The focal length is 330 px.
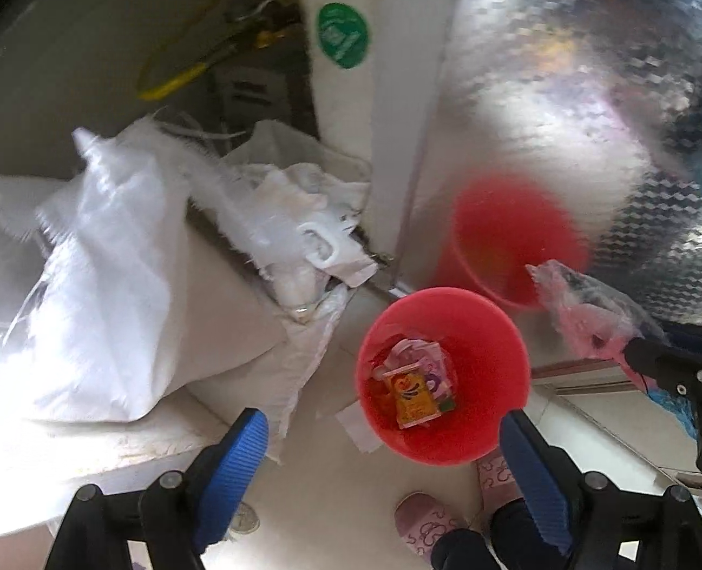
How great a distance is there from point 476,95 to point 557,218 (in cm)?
11.3

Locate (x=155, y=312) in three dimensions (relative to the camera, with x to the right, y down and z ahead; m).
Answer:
(-0.127, 0.015, 0.187)

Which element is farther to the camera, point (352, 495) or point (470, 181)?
point (352, 495)

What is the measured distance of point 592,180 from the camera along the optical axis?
0.543 feet

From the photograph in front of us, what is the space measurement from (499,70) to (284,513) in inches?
27.30

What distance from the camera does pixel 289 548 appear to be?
48.3 cm

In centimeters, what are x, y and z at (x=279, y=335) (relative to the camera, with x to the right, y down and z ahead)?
(-10.2, 6.9, 45.7)

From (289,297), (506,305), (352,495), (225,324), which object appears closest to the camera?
(225,324)

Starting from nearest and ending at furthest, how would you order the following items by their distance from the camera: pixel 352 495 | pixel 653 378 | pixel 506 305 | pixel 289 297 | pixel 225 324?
pixel 653 378, pixel 225 324, pixel 506 305, pixel 289 297, pixel 352 495

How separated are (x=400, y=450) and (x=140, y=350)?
0.292 meters

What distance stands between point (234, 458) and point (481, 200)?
0.261m

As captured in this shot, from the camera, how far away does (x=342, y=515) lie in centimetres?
50.4

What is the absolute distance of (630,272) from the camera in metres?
0.194

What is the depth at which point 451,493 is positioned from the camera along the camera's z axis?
50.7 cm

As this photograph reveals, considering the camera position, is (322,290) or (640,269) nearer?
(640,269)

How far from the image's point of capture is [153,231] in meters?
0.150

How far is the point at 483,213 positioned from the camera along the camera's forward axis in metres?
0.276

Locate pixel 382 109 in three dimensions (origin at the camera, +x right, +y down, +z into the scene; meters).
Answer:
(0.021, -0.132, 0.222)

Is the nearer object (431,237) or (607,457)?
(431,237)

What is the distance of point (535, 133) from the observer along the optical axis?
0.171 metres

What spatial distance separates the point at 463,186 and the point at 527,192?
0.059 meters

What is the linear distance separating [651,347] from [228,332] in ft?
1.183

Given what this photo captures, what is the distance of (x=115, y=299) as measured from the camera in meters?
0.162
